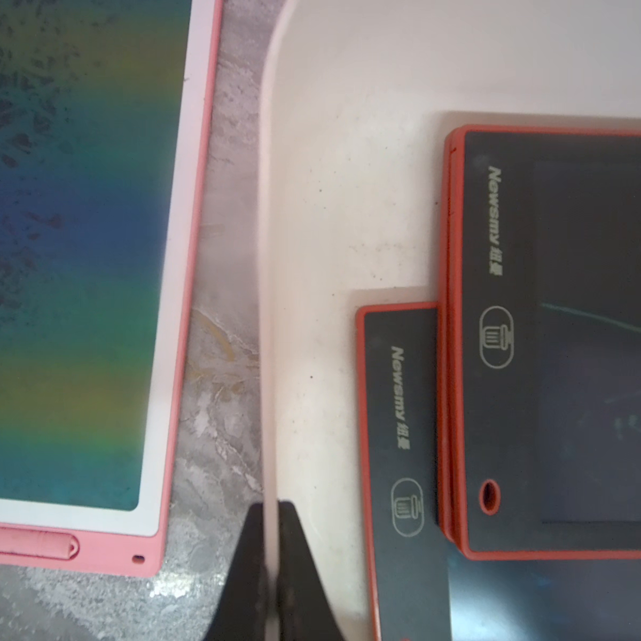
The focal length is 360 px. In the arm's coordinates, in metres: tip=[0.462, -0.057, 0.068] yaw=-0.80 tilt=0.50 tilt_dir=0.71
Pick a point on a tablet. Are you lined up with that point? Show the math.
Tablet: pixel (613, 350)
Where the gripper would land: (268, 453)
Gap right in the picture ~ 0.127 m
Gap up in the picture ~ 0.039 m
Picture right, in the arm's axes = (cos(yaw), sin(yaw)) = (cos(-0.80), sin(-0.80)) = (0.697, -0.717)
Picture up, in the arm's axes = (-sin(yaw), cos(yaw)) = (0.717, 0.697)
Move = gap right * picture right + gap up * picture up = 0.127 * (0.697, -0.717) + 0.039 * (0.717, 0.697) = (0.116, -0.064) m
New position = tip + move = (0.462, -0.057) + (0.116, -0.064) = (0.578, -0.121) m
Length of the move = sqrt(0.116**2 + (-0.064)**2) = 0.132 m
Lined up (within 0.02 m)? 0.132 >= 0.02, so no
